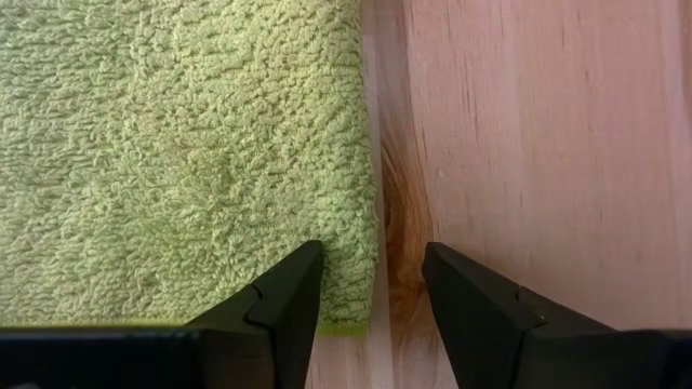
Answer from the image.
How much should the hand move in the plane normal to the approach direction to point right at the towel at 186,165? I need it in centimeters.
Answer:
To line the gripper up with the towel at 186,165 in its own frame, it should move 6.1cm left and 2.7cm up.
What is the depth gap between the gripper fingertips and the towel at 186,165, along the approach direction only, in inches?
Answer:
Ignoring sideways offset, the towel at 186,165 is ahead of the fingertips along the tool axis by 0.4in.
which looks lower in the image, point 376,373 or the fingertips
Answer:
Point 376,373 is lower in the image.
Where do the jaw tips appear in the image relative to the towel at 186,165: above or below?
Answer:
The jaw tips appear below the towel at 186,165 in the image.
